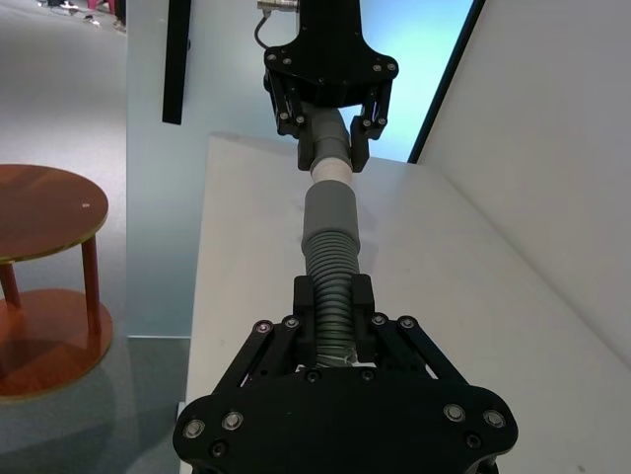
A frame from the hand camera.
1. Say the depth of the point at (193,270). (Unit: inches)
Depth: 41.4 in.
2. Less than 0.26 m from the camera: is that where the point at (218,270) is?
nope
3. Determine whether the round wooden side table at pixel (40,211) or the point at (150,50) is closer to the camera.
The point at (150,50), by the look of it.
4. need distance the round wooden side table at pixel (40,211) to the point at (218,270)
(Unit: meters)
Around 0.706 m.
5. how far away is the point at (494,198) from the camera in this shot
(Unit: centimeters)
Looks like 64.6 cm.
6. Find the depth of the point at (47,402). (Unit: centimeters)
96.4 cm or so.
